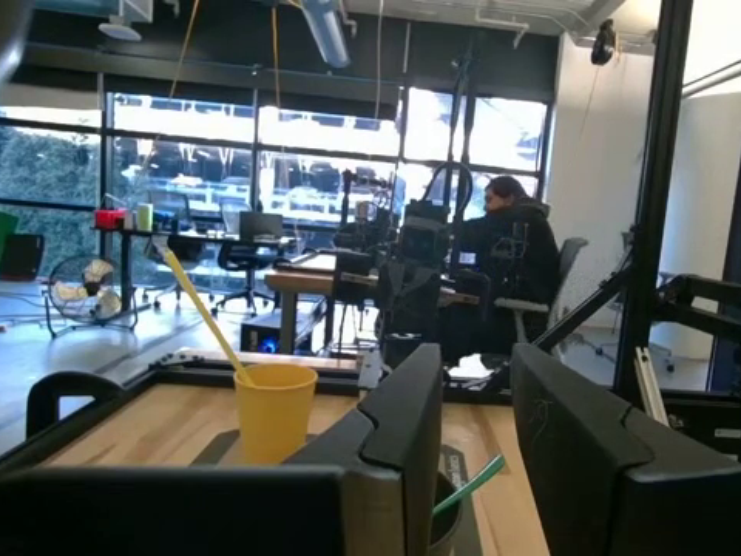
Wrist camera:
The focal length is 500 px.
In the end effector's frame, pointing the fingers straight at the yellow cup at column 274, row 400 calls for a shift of 165 millimeters to the left and 213 millimeters down.
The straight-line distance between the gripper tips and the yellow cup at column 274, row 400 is 413 millimeters.
